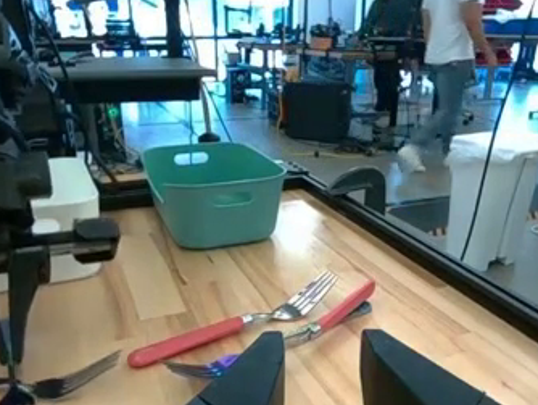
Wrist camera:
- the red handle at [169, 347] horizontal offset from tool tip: Left by 95 millimeters.
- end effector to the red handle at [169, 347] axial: 257 millimeters.
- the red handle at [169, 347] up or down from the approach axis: Down.
